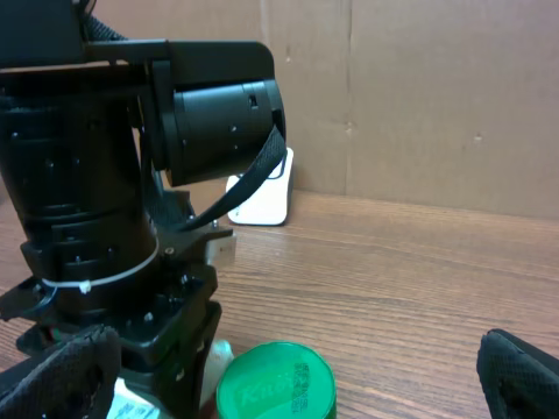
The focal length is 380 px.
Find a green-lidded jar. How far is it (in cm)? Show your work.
Position in the image: (277, 385)
Edge pixels: (221, 380), (334, 380)
Size in pixels = 334 - 221 = 113 px
Physical size ≈ 6.3 cm
Depth = focal length * physical size / size in pixels = 380 * 6.3 / 113 = 21.2 cm
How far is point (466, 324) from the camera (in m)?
0.362
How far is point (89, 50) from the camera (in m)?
0.138
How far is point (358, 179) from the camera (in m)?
0.637
